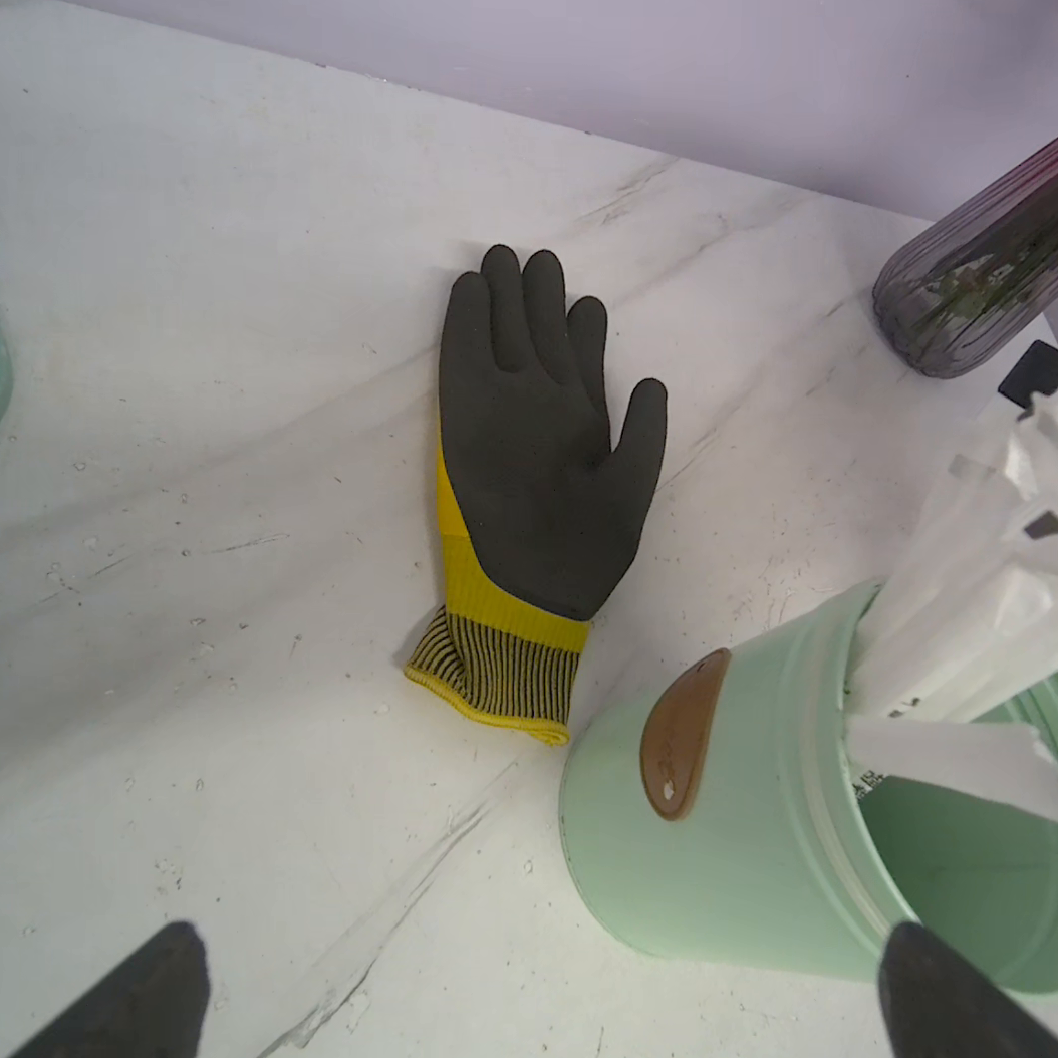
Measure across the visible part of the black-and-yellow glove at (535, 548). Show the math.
Physical size ≈ 22.0 cm
Edge pixels: (516, 729), (564, 288)
Size in pixels = sqrt((564 - 516)^2 + (729 - 288)^2) = 444 px
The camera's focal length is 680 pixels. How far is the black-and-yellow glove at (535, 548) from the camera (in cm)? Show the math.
Depth = focal length * physical size / size in pixels = 680 * 22.0 / 444 = 33.7 cm
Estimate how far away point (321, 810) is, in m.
0.25
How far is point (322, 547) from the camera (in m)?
0.28
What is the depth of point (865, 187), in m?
0.59
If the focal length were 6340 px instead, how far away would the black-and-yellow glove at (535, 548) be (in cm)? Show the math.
Depth = focal length * physical size / size in pixels = 6340 * 22.0 / 444 = 314.1 cm
